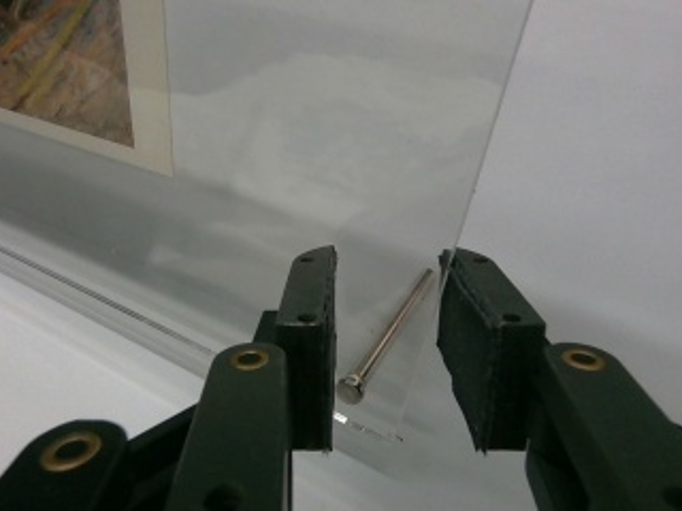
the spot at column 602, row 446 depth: 2.1 in
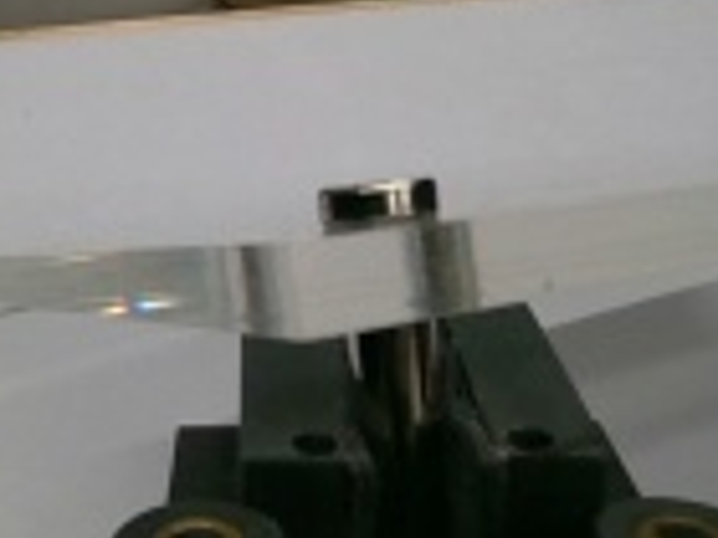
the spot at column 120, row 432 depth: 10.2 in
